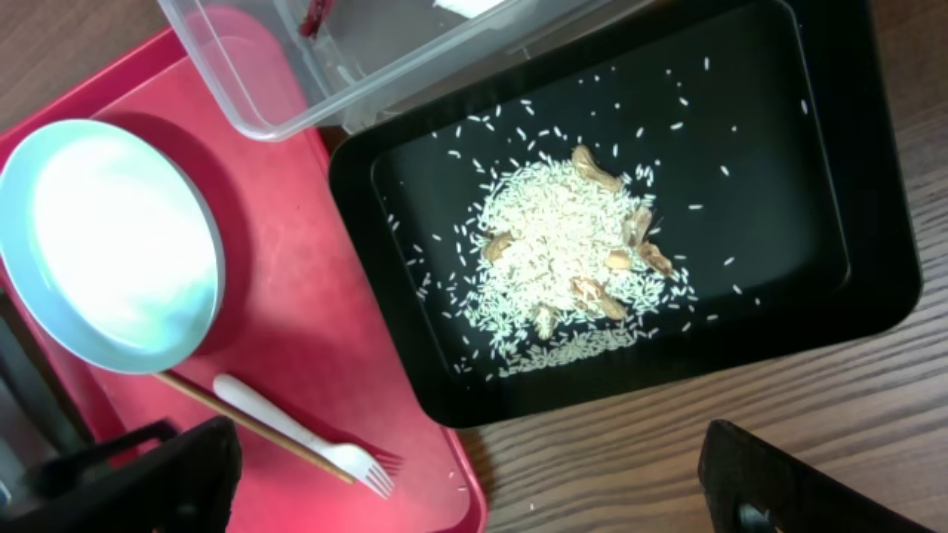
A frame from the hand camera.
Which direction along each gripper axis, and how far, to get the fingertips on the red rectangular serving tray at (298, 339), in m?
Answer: 0.125 left, then 0.121 down, then 0.220 forward
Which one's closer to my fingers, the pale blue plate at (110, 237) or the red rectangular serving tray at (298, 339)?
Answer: red rectangular serving tray
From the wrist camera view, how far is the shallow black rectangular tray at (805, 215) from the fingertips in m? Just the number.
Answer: 0.257
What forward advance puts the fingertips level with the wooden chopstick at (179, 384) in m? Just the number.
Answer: 0.225
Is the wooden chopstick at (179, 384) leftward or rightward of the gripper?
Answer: left
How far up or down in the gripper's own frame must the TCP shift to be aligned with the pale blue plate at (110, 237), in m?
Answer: 0.056 down
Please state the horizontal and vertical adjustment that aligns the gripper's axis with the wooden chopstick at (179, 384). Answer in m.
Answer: 0.226 left, then 0.166 down
